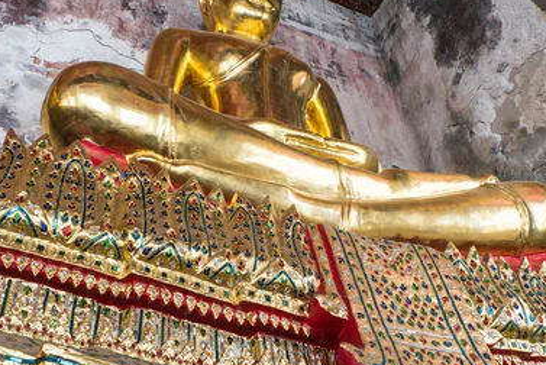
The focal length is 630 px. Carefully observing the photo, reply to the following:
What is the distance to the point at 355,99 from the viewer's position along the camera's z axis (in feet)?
10.6

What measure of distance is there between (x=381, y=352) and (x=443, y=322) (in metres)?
0.21

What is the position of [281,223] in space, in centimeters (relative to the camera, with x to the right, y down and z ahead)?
(2, 8, 126)

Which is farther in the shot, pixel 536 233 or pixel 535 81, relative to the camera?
pixel 535 81

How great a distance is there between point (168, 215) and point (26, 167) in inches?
10.3

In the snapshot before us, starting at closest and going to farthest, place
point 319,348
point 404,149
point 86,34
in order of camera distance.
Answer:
1. point 319,348
2. point 86,34
3. point 404,149

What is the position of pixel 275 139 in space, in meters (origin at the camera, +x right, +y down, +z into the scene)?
(0.01, -0.11, 1.63)

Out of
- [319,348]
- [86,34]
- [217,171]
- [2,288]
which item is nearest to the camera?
[2,288]

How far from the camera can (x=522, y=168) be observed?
2590 mm

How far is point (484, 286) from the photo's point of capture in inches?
52.8

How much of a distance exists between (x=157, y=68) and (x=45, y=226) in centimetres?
135

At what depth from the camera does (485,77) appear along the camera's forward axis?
289 cm

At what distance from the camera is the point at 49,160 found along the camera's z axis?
1.13 m

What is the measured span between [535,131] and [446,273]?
4.81 ft

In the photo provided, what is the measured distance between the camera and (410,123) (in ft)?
10.8

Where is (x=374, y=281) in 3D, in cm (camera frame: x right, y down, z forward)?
(19, 19, 121)

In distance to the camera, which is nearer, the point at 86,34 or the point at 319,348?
the point at 319,348

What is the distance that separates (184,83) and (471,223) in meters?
1.28

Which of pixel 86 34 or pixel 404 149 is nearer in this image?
pixel 86 34

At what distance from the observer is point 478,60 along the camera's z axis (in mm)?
2961

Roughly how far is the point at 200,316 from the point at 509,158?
1.98 metres

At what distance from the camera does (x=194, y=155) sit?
144 centimetres

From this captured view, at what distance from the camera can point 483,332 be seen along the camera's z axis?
1.21 metres
